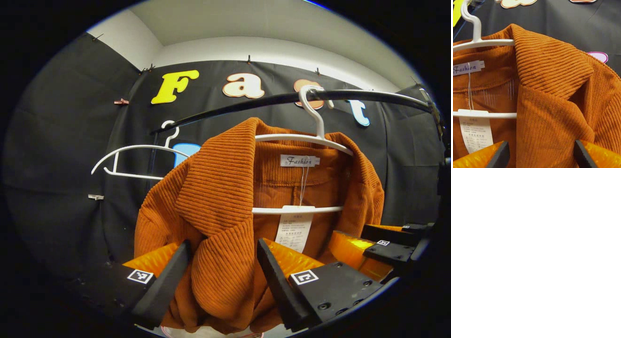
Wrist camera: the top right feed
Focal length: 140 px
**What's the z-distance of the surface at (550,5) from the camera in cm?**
62.4 cm.

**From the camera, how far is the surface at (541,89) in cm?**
12.3 cm.

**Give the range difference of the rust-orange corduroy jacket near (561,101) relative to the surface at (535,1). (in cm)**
-52.0 cm.

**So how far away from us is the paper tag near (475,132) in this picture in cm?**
16.3 cm.

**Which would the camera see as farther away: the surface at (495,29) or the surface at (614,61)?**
The surface at (495,29).

